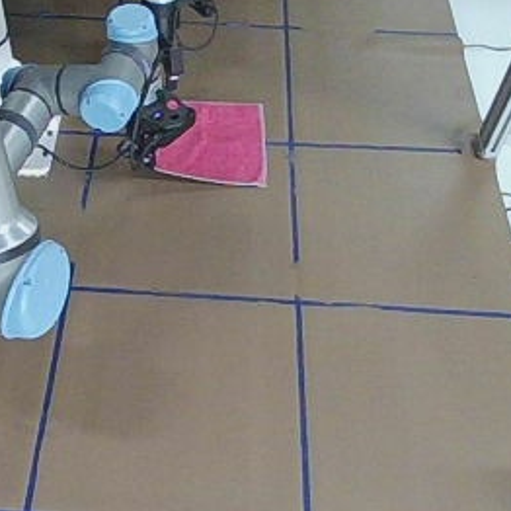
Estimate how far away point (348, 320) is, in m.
1.216
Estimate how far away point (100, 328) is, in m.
1.199
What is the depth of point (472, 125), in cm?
148.4
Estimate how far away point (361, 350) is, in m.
1.179
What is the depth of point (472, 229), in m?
1.332
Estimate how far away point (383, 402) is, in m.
1.124
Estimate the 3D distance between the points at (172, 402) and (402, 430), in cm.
35.4
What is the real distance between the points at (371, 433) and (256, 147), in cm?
64.3
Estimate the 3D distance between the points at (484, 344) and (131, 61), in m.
0.725
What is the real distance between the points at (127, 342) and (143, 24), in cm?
49.3
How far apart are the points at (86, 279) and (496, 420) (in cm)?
70.1
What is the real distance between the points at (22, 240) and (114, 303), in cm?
44.9
